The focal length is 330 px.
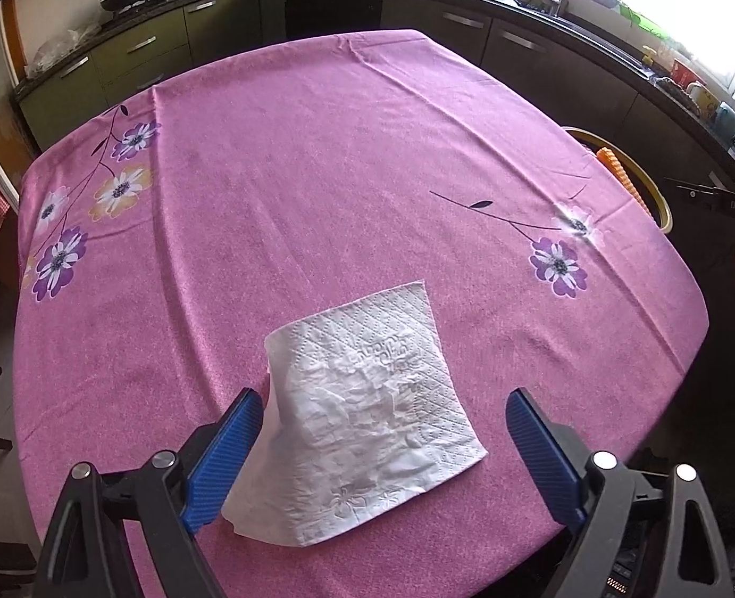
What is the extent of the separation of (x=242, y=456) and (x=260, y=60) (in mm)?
429

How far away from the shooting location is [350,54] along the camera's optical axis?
0.349 m

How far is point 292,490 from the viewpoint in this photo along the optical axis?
105mm

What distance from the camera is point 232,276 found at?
0.585ft

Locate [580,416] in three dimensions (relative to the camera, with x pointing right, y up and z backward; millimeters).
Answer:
(117, -65, -145)

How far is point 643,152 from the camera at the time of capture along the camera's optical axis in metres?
0.491

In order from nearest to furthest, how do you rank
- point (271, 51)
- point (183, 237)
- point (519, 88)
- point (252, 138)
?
1. point (183, 237)
2. point (252, 138)
3. point (271, 51)
4. point (519, 88)

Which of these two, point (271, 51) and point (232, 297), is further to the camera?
point (271, 51)

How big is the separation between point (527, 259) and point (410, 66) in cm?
32.4

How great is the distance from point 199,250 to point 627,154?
849 millimetres

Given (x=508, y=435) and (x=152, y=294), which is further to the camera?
(x=152, y=294)

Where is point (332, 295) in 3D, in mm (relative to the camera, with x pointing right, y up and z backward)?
(-19, 2, -175)

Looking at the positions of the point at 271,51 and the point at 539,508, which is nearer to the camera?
the point at 539,508

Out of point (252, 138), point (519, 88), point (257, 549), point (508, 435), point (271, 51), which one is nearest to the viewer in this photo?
point (257, 549)

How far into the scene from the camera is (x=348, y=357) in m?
0.116

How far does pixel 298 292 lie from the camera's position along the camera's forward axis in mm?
175

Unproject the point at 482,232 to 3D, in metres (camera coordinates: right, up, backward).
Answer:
(0.075, 0.044, -0.204)

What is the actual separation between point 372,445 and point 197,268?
0.145m

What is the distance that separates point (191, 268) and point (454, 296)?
158 millimetres

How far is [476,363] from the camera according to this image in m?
0.159

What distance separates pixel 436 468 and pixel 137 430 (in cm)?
15.1

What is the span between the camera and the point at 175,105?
0.282 m

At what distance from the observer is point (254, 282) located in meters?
0.177
